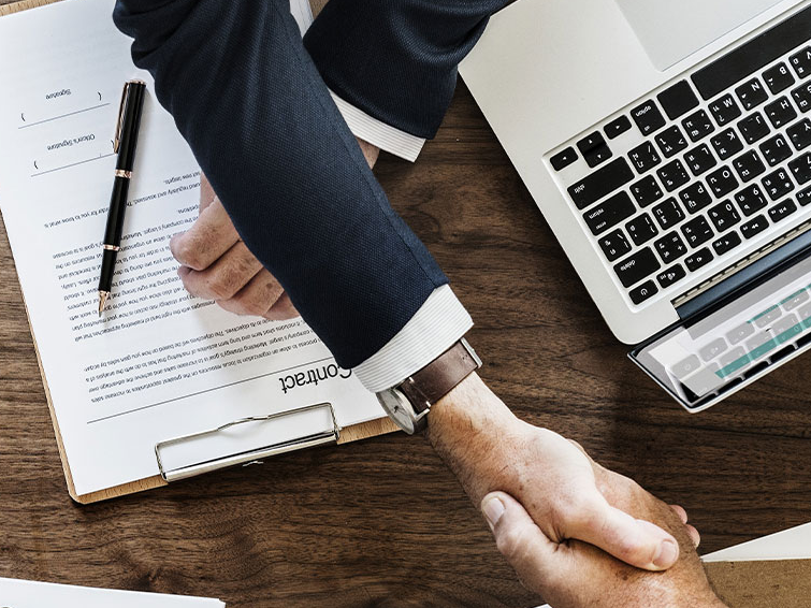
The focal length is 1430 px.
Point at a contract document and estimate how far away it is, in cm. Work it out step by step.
Pixel: (151, 308)
Edges: (23, 10), (213, 458)
Size in the image = √((213 − 23)² + (458 − 10)²) = 487 px
Real size ≈ 30.3 cm
Depth = focal length × real size ÷ size in the image = 1430 × 30.3 ÷ 487 = 89.0 cm
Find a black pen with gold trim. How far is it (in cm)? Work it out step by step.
Pixel: (120, 183)
Edges: (101, 315), (135, 82)
Size in the image = √((135 − 101)² + (315 − 82)²) = 235 px
Real size ≈ 14.5 cm
Depth = focal length × real size ÷ size in the image = 1430 × 14.5 ÷ 235 = 88.2 cm
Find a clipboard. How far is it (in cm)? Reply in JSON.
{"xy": [244, 429], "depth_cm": 88.1}
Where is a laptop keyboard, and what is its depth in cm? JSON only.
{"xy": [785, 119], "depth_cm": 84.0}
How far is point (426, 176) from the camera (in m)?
0.888
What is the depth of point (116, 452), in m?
0.885
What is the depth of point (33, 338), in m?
0.893
